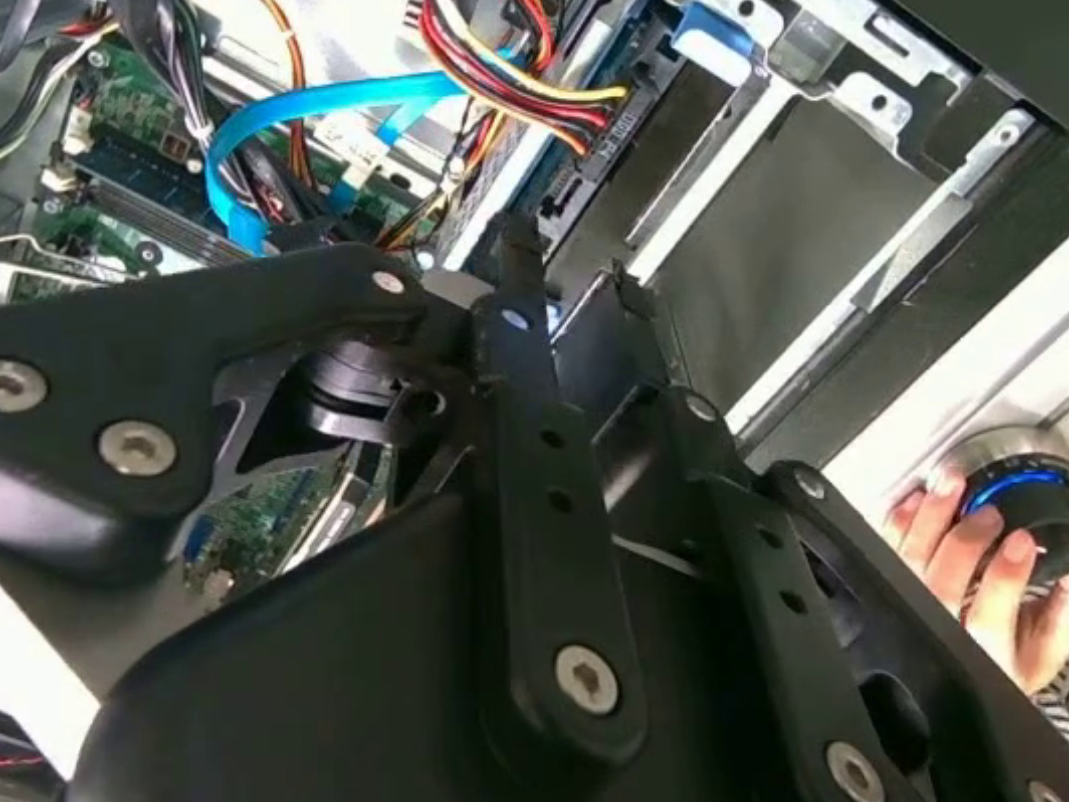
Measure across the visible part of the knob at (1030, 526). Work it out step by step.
Physical span ≈ 7.7 cm
Opposite edges: (999, 429), (1048, 582)
Span in the image = √((1048 − 999)² + (582 − 429)²) = 161 px
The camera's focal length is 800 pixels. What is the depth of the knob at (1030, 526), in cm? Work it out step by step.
Depth = focal length × physical span / span in the image = 800 × 7.7 / 161 = 38.3 cm
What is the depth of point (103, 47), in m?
0.306
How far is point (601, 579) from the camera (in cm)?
7.4
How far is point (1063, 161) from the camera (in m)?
0.157
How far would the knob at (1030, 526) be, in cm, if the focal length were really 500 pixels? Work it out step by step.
Depth = focal length × physical span / span in the image = 500 × 7.7 / 161 = 23.9 cm
